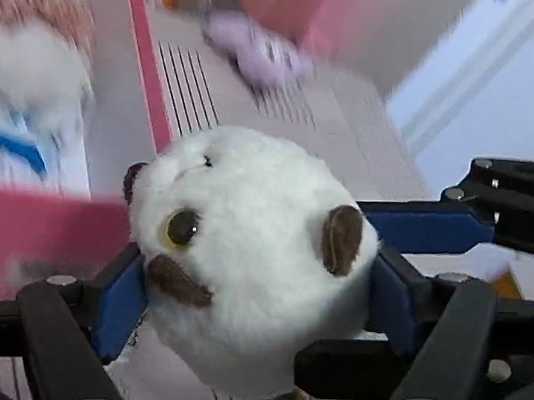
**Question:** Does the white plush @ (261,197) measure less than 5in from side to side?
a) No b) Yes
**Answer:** b) Yes

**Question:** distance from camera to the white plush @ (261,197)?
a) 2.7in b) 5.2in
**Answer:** b) 5.2in

